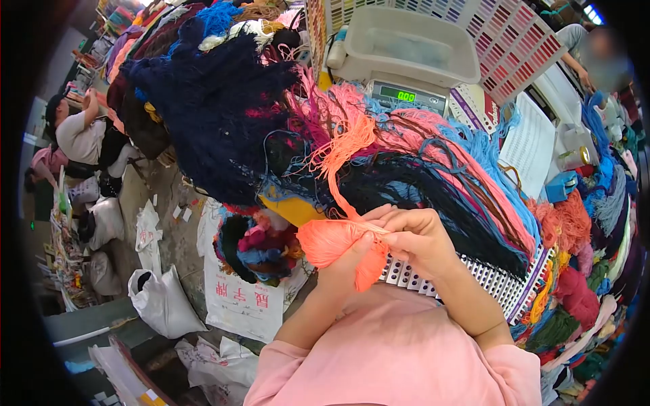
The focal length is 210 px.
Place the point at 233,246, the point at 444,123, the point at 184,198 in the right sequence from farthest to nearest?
the point at 184,198 > the point at 233,246 > the point at 444,123

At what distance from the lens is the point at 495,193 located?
0.347 metres

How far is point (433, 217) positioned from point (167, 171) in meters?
1.567

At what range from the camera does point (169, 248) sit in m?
1.077

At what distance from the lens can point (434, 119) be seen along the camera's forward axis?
0.383m

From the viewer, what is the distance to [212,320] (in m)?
0.952

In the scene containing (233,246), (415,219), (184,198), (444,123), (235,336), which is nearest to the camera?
(415,219)

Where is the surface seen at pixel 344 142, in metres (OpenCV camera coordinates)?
(0.015, -0.105, 0.382)

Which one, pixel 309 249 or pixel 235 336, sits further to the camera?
pixel 235 336

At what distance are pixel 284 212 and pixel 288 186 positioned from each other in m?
0.064

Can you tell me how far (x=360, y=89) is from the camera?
0.415 metres

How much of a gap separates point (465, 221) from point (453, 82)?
28.2 centimetres

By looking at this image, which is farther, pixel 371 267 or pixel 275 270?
pixel 275 270

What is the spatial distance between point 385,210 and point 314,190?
0.211 metres

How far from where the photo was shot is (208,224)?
1.053 m

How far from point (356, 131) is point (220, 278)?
1.133m

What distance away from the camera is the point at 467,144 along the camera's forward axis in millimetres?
387

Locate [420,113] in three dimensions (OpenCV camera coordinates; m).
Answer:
(0.175, -0.178, 0.386)

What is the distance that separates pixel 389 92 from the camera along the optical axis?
1.324ft

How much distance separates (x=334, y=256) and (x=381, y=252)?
6.2 centimetres

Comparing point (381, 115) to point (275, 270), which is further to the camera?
point (275, 270)

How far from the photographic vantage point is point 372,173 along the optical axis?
1.296 feet

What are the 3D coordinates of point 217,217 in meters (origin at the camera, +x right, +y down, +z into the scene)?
(-0.684, 0.106, 1.051)
